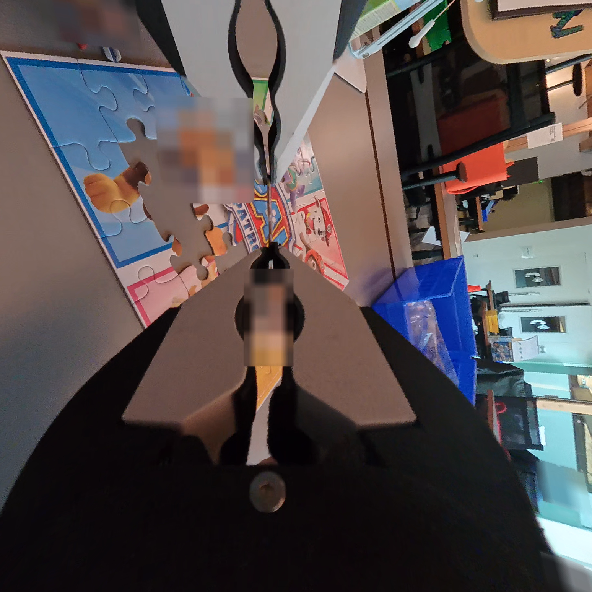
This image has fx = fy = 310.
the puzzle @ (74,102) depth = 13.1 cm.
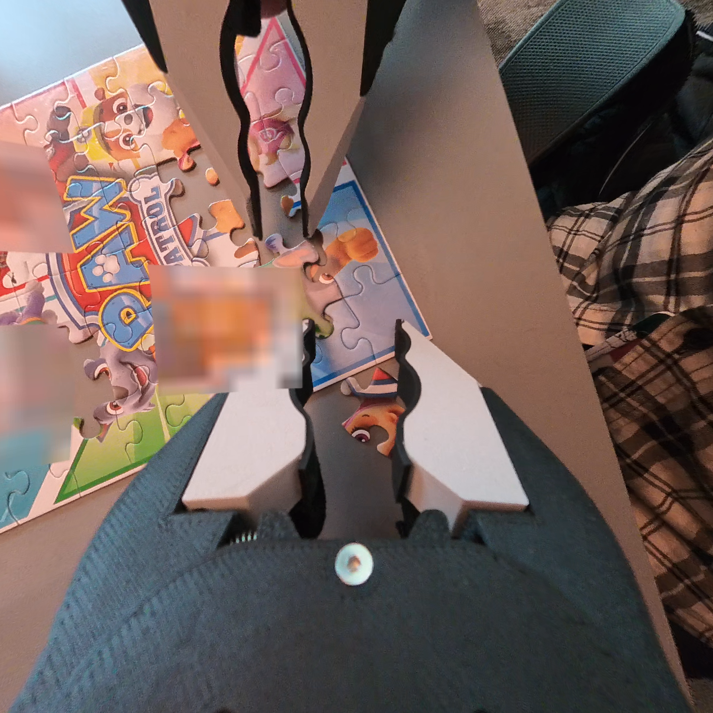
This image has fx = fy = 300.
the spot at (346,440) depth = 15.1 cm.
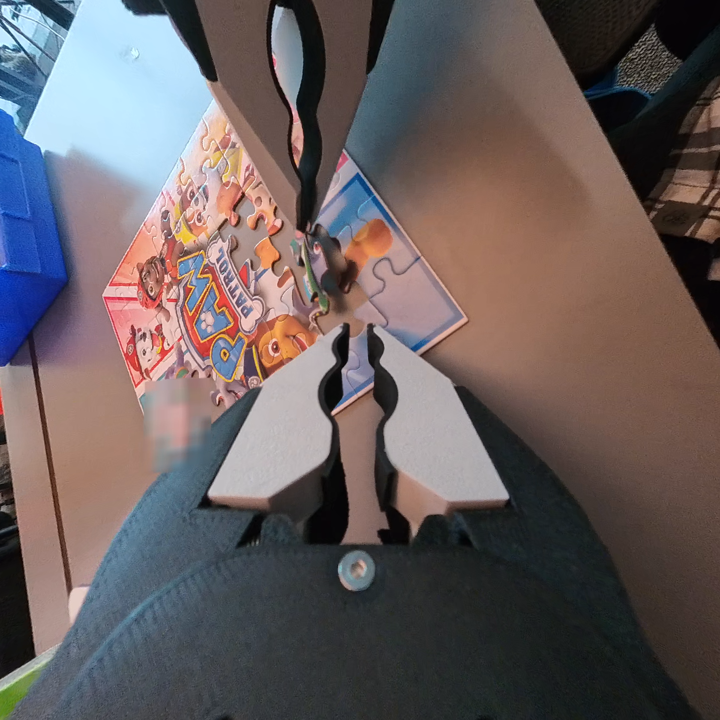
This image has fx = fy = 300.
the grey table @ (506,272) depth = 12.5 cm.
